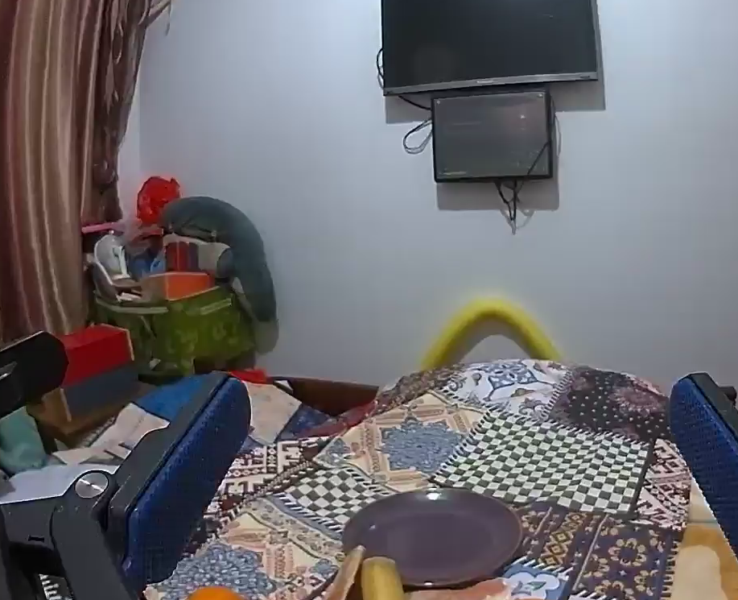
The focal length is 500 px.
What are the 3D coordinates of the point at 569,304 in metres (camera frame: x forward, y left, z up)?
(1.585, -0.669, -0.025)

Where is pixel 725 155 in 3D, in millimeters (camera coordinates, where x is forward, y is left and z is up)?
(1248, -1131, 446)

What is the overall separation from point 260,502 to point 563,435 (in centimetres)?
45.0

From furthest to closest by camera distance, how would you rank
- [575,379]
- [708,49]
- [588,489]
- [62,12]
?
[62,12]
[708,49]
[575,379]
[588,489]

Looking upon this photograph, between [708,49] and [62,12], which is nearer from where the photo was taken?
[708,49]

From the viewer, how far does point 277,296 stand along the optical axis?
2042 mm

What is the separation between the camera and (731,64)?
3.800 ft

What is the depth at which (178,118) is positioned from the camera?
2.08 metres

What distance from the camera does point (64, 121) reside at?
1.73 m

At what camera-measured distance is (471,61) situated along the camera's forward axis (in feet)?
4.77

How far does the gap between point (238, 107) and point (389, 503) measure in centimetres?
179.9

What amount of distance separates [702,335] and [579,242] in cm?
55.7

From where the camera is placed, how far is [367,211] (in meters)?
1.80

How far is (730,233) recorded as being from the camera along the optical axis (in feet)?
4.27

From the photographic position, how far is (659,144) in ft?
4.38

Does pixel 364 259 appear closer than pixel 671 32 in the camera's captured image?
No

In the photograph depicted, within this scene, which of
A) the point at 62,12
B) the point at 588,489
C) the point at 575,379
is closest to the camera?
the point at 588,489

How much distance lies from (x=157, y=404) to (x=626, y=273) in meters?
1.46

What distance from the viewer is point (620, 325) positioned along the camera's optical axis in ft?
5.01

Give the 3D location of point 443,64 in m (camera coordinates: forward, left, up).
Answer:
(1.494, -0.225, 0.771)

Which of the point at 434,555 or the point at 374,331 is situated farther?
the point at 374,331

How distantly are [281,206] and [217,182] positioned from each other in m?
0.35

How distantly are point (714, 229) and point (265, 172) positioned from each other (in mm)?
1678
